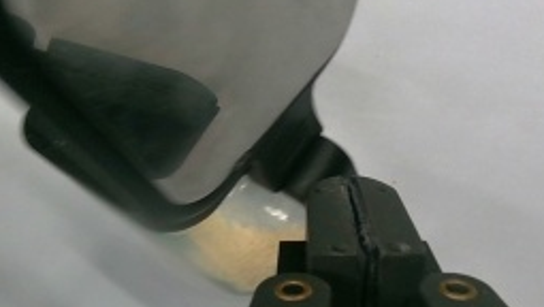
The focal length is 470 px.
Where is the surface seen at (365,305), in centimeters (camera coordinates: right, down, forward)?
(1.6, 2.6, 7.6)

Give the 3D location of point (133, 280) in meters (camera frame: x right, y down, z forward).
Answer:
(-0.061, 0.056, 0.206)

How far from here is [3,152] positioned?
280 millimetres

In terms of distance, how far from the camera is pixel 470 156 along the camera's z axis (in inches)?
7.43

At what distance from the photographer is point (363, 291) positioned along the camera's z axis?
76 millimetres

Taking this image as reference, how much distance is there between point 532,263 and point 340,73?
12.7 cm

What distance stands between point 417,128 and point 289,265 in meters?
0.136

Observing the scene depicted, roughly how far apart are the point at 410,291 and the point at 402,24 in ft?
0.650

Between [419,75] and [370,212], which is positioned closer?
[370,212]

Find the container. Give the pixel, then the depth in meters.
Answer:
(246,244), 0.198 meters

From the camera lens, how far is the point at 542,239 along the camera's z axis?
0.161 metres

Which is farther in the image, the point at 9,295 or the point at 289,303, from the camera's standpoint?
the point at 9,295

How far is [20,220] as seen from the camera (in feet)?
0.807

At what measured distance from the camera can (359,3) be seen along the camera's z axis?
263 mm

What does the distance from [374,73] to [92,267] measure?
0.162m

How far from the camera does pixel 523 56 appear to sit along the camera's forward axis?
20.9 cm

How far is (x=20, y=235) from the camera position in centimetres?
24.0

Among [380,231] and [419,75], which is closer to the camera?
[380,231]
